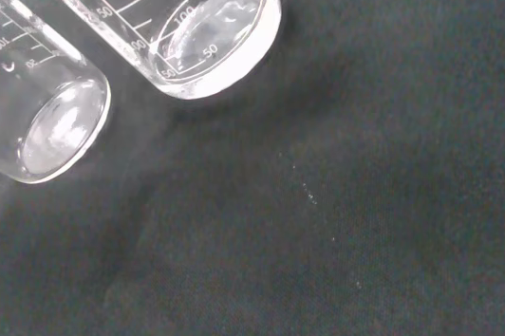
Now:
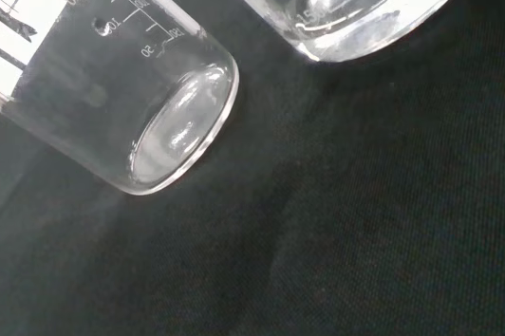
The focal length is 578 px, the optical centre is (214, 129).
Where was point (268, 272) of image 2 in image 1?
[136, 245]
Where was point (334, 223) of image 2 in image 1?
[178, 214]
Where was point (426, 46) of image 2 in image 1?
[237, 100]
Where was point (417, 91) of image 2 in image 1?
[230, 131]
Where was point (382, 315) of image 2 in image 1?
[202, 269]
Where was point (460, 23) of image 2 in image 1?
[257, 88]
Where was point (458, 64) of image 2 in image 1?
[253, 117]
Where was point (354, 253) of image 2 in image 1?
[189, 234]
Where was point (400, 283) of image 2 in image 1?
[213, 251]
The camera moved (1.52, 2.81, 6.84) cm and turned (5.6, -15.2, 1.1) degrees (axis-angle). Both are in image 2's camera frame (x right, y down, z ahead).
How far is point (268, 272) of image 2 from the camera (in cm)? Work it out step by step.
Same point in image 1: (136, 245)
Lens distortion: small
With the camera's turn undone = (136, 245) rotated by (-5.6, 15.2, -1.1) degrees = (293, 305)
Parallax in y = 305 − 272 = 33 px
Pixels from centre = 305 − 129 = 176 px
Depth = (focal length × move down − pixels from centre × move ahead) / parallax = (578 × 2.81 − 176 × 6.84) / 33 = (1624.18 − 1203.84) / 33 = 420.34 / 33 = 12.7 cm
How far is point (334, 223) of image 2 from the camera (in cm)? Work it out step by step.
Same point in image 1: (178, 214)
Lens distortion: small
With the camera's turn undone = (178, 214) rotated by (-5.6, 15.2, -1.1) degrees = (336, 275)
Parallax in y = 275 − 223 = 52 px
Pixels from centre = 275 − 129 = 146 px
Depth = (focal length × move down − pixels from centre × move ahead) / parallax = (578 × 2.81 − 146 × 6.84) / 52 = (1624.18 − 998.64) / 52 = 625.54 / 52 = 12.0 cm
